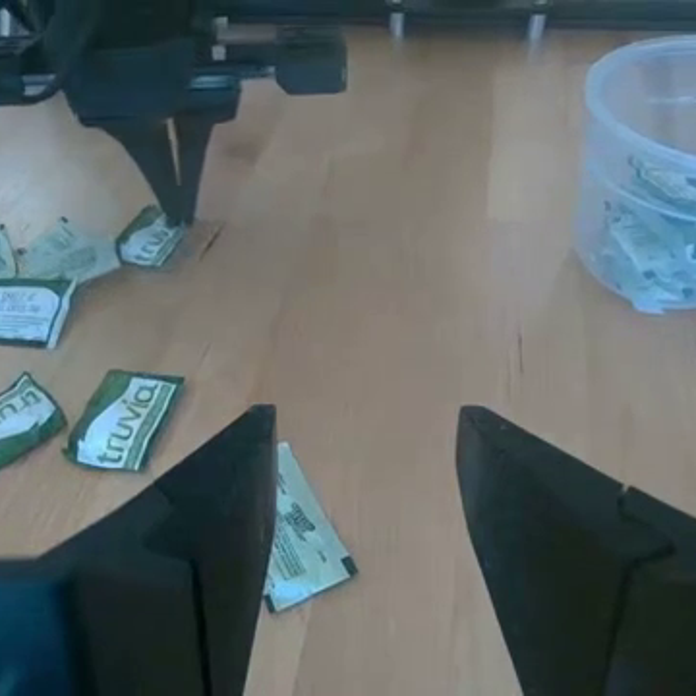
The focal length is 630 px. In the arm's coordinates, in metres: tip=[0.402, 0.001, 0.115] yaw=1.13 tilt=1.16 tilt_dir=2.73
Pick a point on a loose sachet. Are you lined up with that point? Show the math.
Loose sachet: pixel (306, 532)
Going straight down, the gripper lands at: (364, 689)
Gap right in the image ≈ -0.019 m
Gap up in the image ≈ 0.052 m
Image right, in the arm's axes = (cos(yaw), sin(yaw)) = (cos(1.13), sin(1.13)) = (0.427, 0.904)
Image up, in the arm's axes = (-sin(yaw), cos(yaw)) = (-0.904, 0.427)
Move = gap right × image right + gap up × image up = -0.019 × (0.427, 0.904) + 0.052 × (-0.904, 0.427) = (-0.055, 0.005) m
Target = tip + move = (0.402, 0.001) + (-0.055, 0.005) = (0.347, 0.006) m
Length of the move = √((-0.055)² + 0.005²) = 0.055 m
Lined up (within 0.02 m)? 0.055 ≥ 0.02, so no
